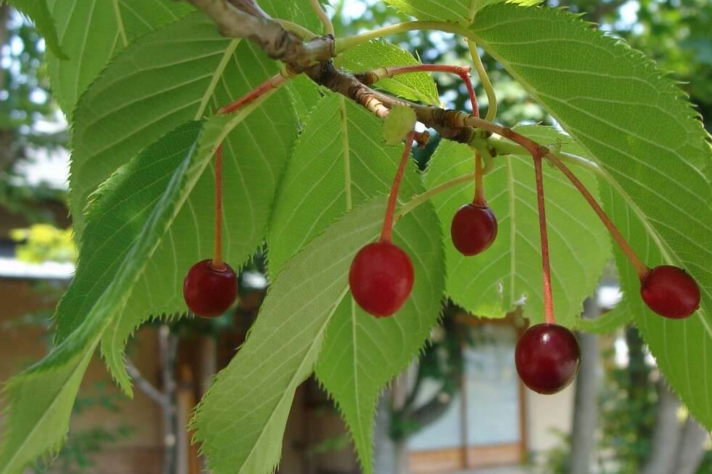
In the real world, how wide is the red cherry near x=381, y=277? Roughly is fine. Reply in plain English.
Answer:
The estimated width of the red cherry near x=381, y=277 is 1 cm.
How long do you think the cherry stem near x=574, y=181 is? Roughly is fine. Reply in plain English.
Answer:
A ruler laid along the cherry stem near x=574, y=181 would read about 4 cm.
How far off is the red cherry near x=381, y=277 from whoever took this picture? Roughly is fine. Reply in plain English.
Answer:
In this image, the depth of the red cherry near x=381, y=277 is roughly 20 cm.
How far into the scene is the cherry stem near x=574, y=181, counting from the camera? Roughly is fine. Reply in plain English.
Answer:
As far as I can tell, the cherry stem near x=574, y=181 is 21 cm from the camera.
